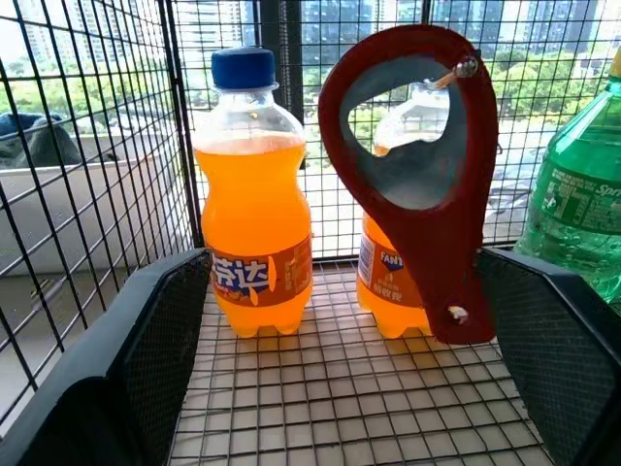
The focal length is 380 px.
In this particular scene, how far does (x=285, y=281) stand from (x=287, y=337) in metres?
0.062

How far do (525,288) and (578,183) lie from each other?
0.171m

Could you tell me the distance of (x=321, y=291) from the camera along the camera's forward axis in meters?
0.339

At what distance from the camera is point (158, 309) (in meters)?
0.068

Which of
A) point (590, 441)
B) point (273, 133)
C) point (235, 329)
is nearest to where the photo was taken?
point (590, 441)

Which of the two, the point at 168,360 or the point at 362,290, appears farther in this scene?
the point at 362,290

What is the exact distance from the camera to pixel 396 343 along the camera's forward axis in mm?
278

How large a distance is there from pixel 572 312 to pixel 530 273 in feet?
0.045

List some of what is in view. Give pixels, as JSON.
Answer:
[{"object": "red bottle opener", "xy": [416, 174]}]

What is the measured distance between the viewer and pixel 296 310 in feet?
0.864

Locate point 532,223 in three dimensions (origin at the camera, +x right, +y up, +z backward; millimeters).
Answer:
(144, 7, -247)

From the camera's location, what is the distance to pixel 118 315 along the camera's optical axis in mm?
65

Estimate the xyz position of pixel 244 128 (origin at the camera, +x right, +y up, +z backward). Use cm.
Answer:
(-3.7, 5.8, -20.9)

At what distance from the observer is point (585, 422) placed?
0.201ft

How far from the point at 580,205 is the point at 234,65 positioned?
202 millimetres

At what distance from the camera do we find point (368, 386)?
0.243m

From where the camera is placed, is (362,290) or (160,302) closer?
(160,302)

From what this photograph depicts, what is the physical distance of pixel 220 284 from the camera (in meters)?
0.249
